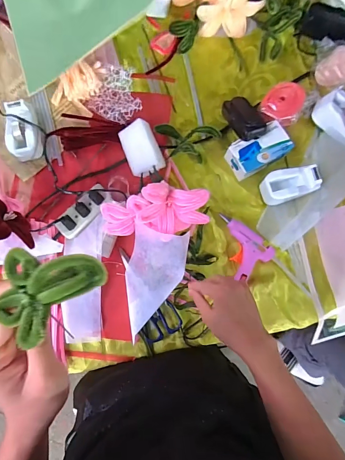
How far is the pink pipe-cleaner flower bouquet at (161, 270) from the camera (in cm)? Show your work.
Opposite edges: (134, 194), (134, 341)
Actual size ≈ 25.3 cm
Apparent size = 341 − 194 = 147 px
Focal length ≈ 310 px
Depth = focal length × actual size ÷ apparent size = 310 × 25.3 ÷ 147 = 53.4 cm
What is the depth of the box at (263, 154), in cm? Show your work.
Opposite edges: (229, 166), (286, 133)
Actual size ≈ 12.8 cm
Apparent size = √((286 − 229)² + (166 − 133)²) = 66 px
Depth = focal length × actual size ÷ apparent size = 310 × 12.8 ÷ 66 = 60.1 cm
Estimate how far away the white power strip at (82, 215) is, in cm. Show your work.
Opposite edges: (61, 234), (105, 189)
Actual size ≈ 11.6 cm
Apparent size = √((105 − 61)² + (234 − 189)²) = 63 px
Depth = focal length × actual size ÷ apparent size = 310 × 11.6 ÷ 63 = 57.1 cm
